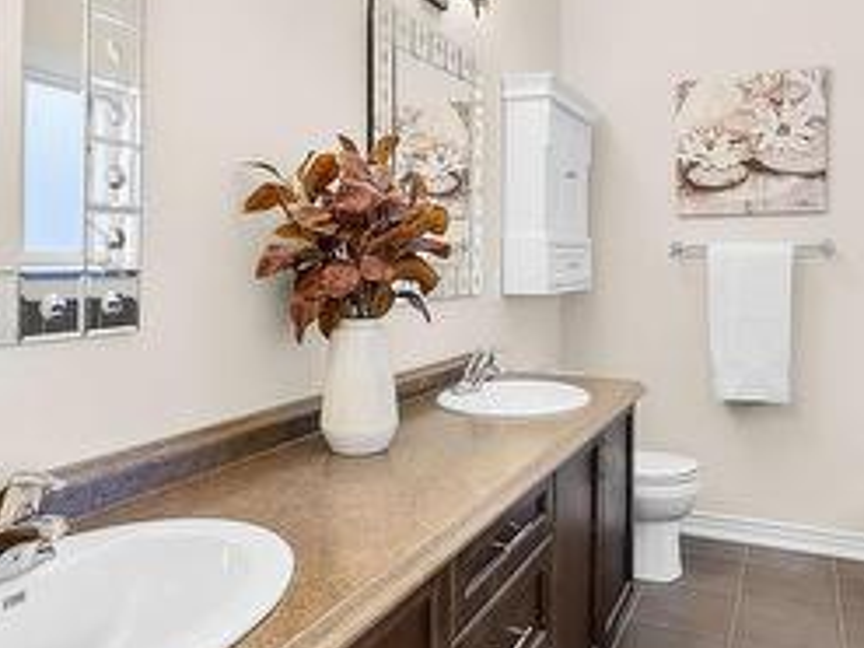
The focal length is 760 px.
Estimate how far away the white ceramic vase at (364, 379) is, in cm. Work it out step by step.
Endpoints: (359, 319), (358, 456)
True span ≈ 27.9 cm
Span in pixels = √((359 − 358)² + (456 − 319)²) = 137 px
Depth = focal length × true span / span in pixels = 760 × 27.9 / 137 = 154.8 cm
